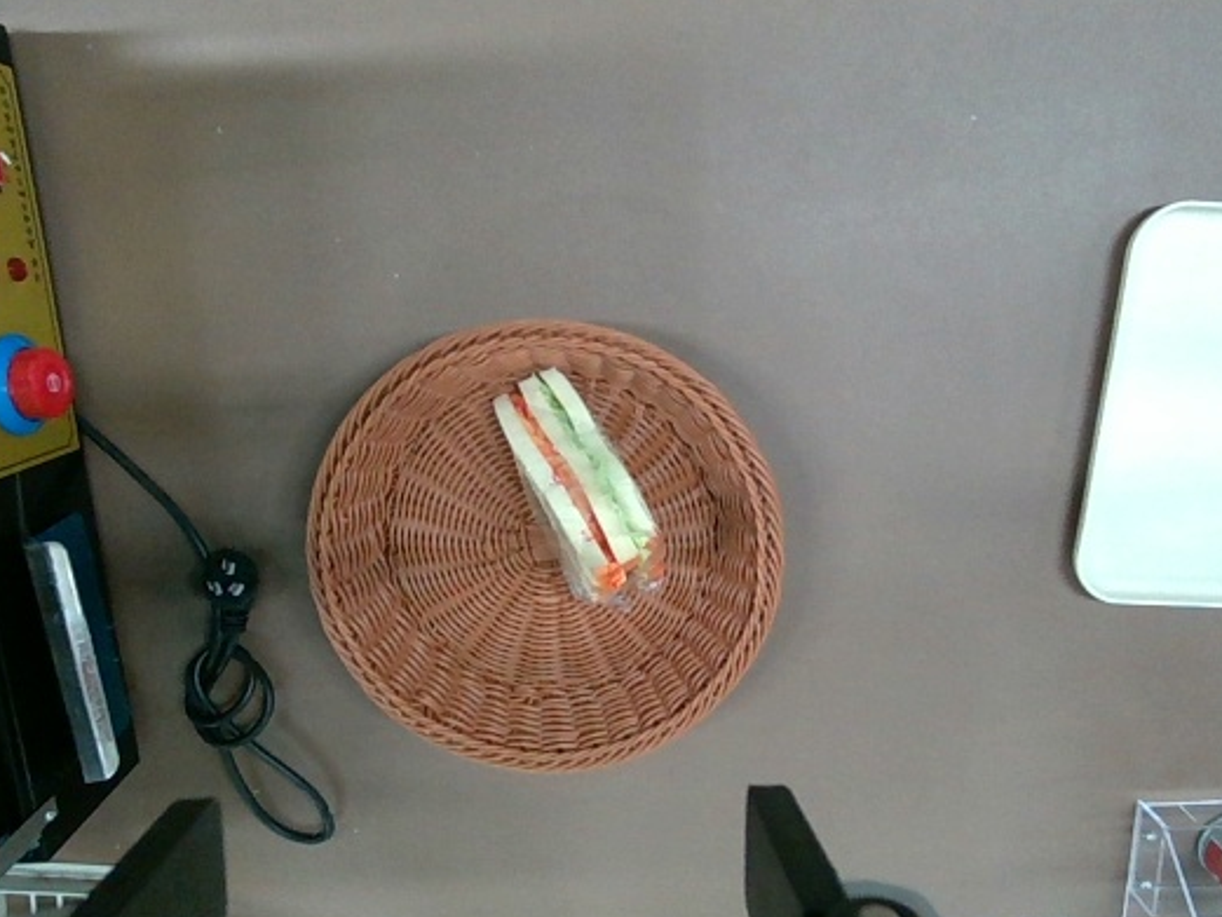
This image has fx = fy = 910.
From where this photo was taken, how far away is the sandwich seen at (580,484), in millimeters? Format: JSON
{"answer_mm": 507}

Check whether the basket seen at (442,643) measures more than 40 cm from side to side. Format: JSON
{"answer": false}

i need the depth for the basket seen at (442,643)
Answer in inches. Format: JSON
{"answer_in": 24.2}

